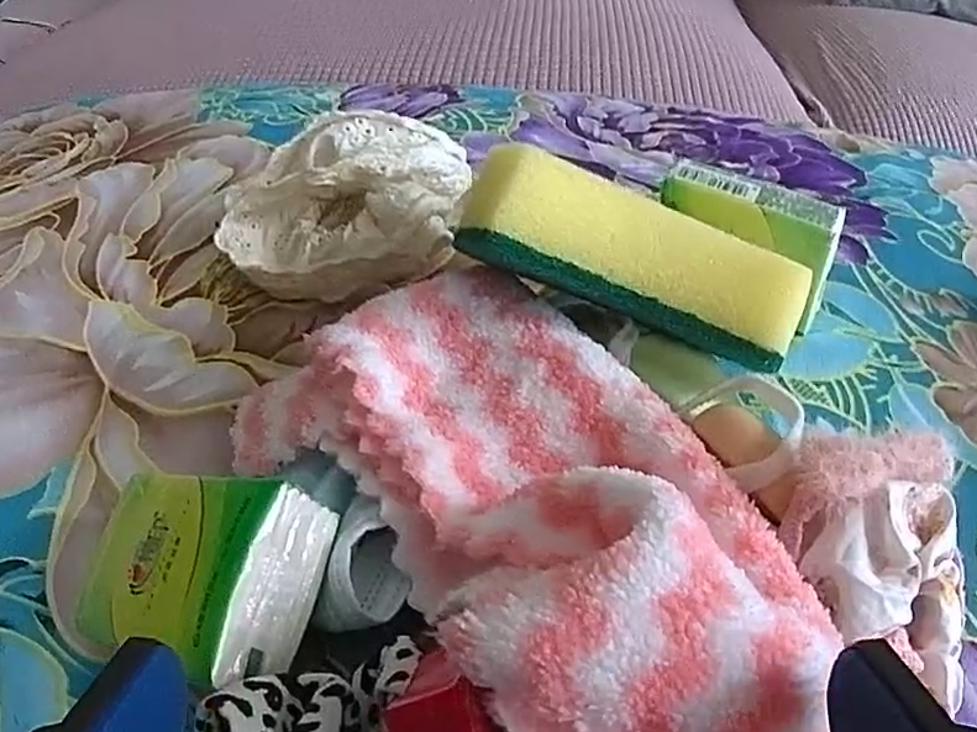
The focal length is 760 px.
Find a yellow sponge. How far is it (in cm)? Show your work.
Pixel: (551, 222)
Endpoints: (471, 189), (800, 321)
Size in the image = sqrt((800 - 471)**2 + (321 - 189)**2) = 354 px
Real size ~ 9.4 cm
Distance = focal length * real size / size in the image = 760 * 9.4 / 354 = 20.2 cm
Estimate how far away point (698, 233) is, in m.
0.19
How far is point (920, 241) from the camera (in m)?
0.31
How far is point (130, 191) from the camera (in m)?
0.32
